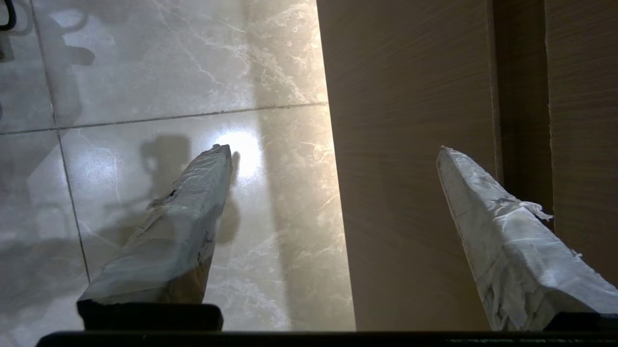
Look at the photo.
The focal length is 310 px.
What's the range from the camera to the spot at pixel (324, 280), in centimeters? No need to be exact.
66 centimeters
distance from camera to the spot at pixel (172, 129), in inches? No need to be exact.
22 inches
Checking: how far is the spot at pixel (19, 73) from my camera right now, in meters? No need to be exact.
0.48 meters
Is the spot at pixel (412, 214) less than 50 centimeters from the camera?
yes
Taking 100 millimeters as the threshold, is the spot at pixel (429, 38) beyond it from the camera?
yes
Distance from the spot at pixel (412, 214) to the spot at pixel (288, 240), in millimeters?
386 millimeters
